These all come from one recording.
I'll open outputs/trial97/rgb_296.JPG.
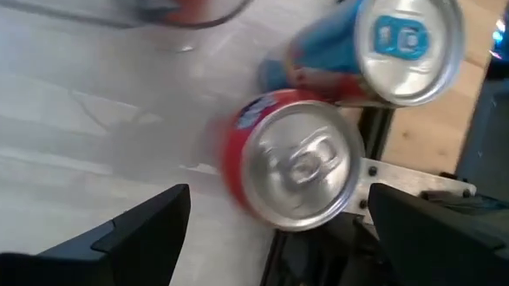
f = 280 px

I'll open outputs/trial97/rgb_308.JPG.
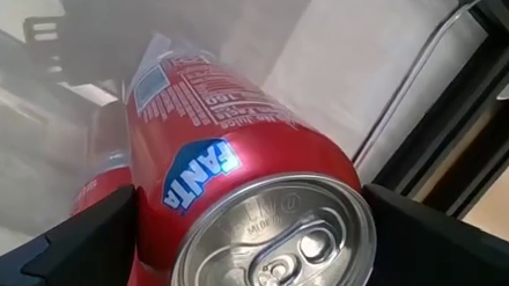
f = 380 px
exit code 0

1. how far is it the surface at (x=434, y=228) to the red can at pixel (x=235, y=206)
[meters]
Approximately 0.041 meters.
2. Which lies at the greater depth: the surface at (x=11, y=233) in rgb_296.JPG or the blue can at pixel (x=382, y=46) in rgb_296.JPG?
The surface at (x=11, y=233) in rgb_296.JPG.
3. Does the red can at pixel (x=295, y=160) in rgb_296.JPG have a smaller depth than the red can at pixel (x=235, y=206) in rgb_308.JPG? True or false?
False.
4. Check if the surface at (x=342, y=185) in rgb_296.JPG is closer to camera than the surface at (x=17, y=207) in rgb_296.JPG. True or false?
True.
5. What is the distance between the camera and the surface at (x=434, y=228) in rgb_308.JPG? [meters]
Approximately 0.080 meters.
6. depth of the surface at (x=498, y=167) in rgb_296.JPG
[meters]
Approximately 1.153 meters.
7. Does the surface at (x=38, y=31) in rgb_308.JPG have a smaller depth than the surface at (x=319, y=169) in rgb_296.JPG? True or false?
False.
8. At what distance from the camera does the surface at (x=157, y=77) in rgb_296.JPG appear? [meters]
Approximately 0.218 meters.
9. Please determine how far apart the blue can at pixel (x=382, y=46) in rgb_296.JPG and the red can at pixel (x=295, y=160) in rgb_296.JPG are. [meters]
Approximately 0.060 meters.
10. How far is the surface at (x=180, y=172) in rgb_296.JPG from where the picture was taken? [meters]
Approximately 0.231 meters.
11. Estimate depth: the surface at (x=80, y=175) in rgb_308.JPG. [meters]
Approximately 0.196 meters.
